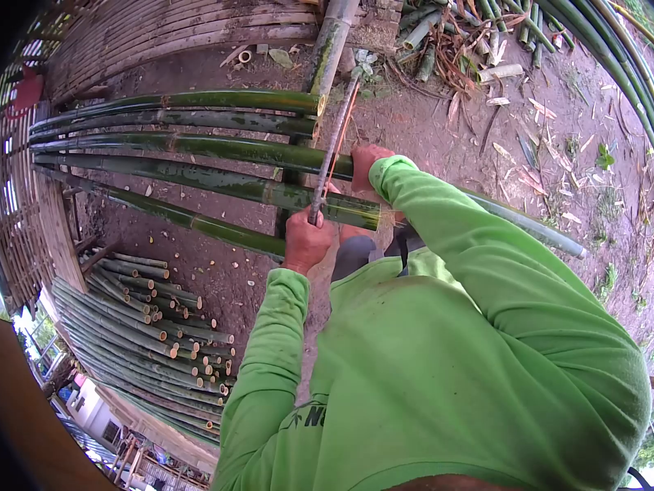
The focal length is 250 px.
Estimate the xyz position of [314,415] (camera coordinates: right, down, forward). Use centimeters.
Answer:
(-1.5, 16.4, 20.5)

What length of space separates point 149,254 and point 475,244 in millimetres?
1893

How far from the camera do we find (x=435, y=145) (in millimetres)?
1019

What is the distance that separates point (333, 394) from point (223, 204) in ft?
4.137

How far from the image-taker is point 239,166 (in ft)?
3.822

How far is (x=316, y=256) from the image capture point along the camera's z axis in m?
0.400

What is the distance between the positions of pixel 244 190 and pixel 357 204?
0.816 feet

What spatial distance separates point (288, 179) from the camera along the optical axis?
561mm

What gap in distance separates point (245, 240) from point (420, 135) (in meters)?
0.882

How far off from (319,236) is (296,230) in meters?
0.037

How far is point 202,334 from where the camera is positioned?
1.207 metres

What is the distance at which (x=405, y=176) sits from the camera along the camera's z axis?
0.361 m

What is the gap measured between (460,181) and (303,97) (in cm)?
95.9

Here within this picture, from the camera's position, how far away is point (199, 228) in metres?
0.612

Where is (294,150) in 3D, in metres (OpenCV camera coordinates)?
(-0.067, -0.189, 0.478)

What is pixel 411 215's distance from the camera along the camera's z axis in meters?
0.340

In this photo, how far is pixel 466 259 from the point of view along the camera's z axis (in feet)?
0.777

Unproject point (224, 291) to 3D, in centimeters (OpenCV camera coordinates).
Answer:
(-65.0, 29.0, 148.2)
